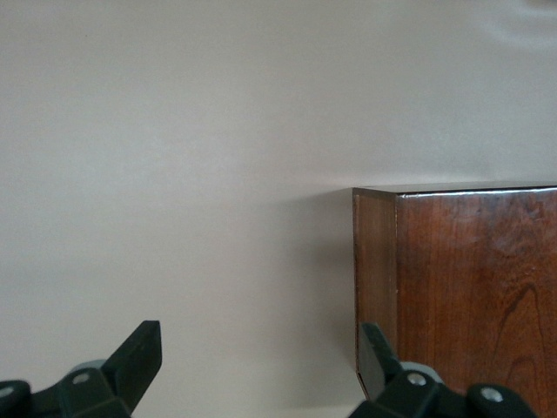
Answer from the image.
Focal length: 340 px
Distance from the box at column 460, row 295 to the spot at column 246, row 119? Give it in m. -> 0.413 m
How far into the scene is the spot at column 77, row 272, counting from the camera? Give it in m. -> 0.593 m
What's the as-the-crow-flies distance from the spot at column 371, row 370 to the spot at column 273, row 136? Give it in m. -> 0.489 m
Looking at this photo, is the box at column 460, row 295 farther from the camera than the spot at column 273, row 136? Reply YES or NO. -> NO
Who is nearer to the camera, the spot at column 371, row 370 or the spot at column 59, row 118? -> the spot at column 371, row 370
